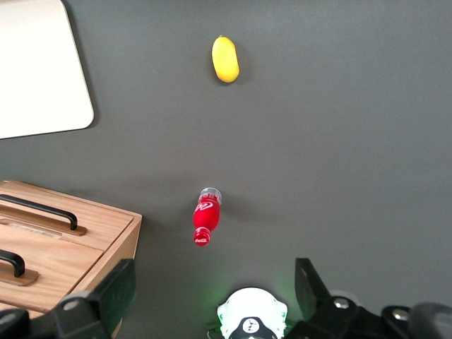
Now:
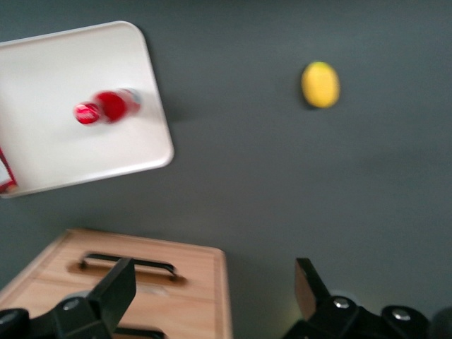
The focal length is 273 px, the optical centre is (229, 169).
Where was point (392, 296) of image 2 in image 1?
hidden
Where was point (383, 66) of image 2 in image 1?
[293, 46]
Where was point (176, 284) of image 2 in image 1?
[75, 233]
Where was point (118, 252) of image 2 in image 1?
[37, 201]
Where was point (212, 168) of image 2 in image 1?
[130, 135]
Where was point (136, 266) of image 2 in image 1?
[42, 212]
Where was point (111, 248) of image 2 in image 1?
[35, 198]
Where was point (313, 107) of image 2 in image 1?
[224, 83]
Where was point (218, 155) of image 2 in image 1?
[136, 122]
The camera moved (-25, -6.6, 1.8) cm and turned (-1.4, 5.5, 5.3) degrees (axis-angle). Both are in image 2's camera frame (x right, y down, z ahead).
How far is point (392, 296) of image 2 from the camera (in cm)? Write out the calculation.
Same point in image 1: hidden, so can't triangulate
Depth by eye: about 70.6 cm
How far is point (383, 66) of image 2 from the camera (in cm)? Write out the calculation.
Same point in image 1: (293, 46)
Lens distortion: small
Without the rotation = (293, 46) rotated by (1.4, -5.5, -5.3) degrees = (255, 36)
Parallax in x = 255 - 383 = -128 px
Pixels from centre = 255 - 229 = 26 px
Depth = (focal length * move right - pixels from centre * move ahead) / parallax = (273 * (-25) - 26 * 1.8) / (-128) = (-6825 - 46.8) / (-128) = -6871.8 / (-128) = 53.7 cm
